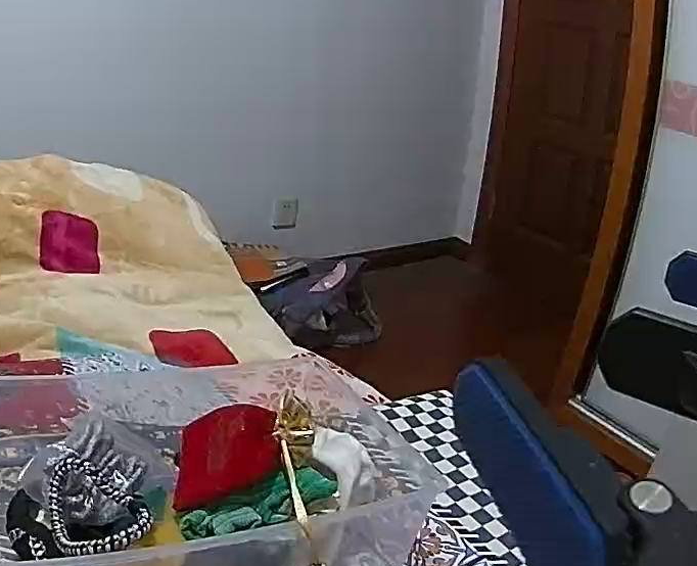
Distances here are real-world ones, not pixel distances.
dist pixel <633, 211> to pixel <331, 287>	0.79 meters
lens-to-pixel <493, 8> distance	2.25 meters
d(pixel <226, 80>, pixel <484, 15>)	1.16 meters
Euclidean pixel <493, 8>–pixel <676, 381>	2.43 meters
camera depth of pixel <633, 211>	1.33 meters
pixel <226, 80>-pixel <676, 381> closer to camera	pixel <676, 381>
